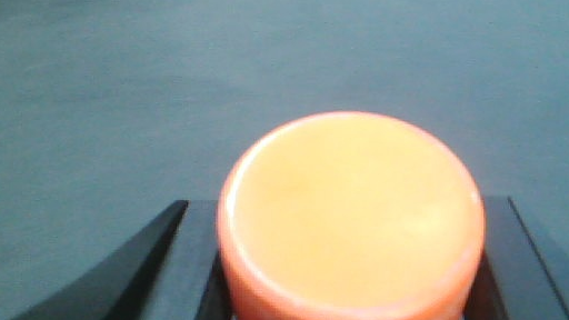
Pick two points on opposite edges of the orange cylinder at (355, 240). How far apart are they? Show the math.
Real size ≈ 4.5 cm
Edges: (220, 240), (482, 240)
Size in the image = 482 − 220 = 262 px
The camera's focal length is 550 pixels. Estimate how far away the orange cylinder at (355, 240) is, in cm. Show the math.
Distance = focal length × real size / size in the image = 550 × 4.5 / 262 = 9.4 cm
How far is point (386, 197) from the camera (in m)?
0.101
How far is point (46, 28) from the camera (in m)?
0.681
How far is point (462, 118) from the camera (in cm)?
57.1
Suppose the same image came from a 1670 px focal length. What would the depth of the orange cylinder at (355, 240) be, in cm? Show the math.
Distance = focal length × real size / size in the image = 1670 × 4.5 / 262 = 28.7 cm
